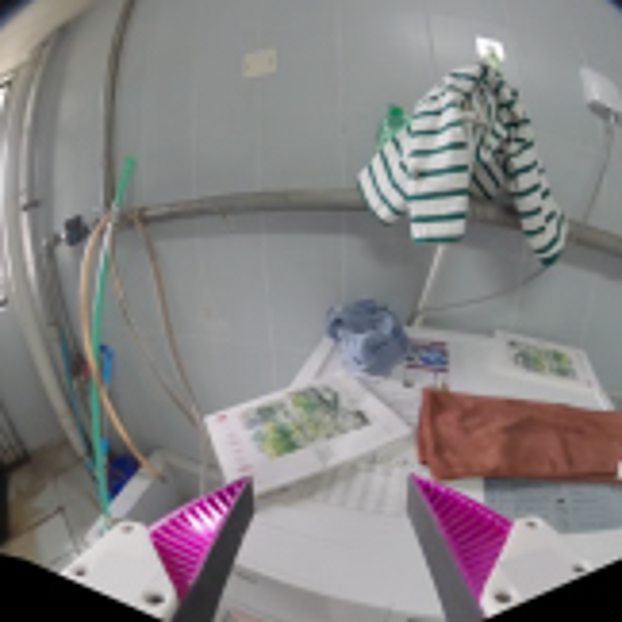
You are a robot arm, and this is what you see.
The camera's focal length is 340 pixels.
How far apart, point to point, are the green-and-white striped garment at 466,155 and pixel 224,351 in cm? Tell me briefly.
Roughly 82.5 centimeters in a straight line.
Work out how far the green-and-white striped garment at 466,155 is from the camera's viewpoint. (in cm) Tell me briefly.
I'd estimate 41.4 centimeters.
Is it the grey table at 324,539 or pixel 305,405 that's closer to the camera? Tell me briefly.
The grey table at 324,539 is nearer.
